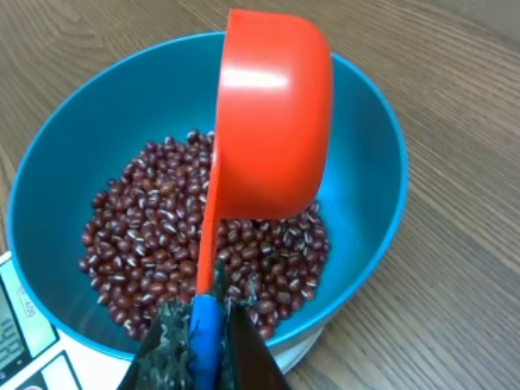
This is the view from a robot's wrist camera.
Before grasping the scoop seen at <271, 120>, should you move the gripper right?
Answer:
yes
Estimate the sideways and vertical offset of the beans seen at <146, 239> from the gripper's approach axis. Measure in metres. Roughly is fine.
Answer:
0.03 metres to the left / 0.05 metres down
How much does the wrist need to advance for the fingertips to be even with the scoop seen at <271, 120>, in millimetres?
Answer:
~46 millimetres
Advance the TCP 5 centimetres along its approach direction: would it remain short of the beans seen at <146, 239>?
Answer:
yes
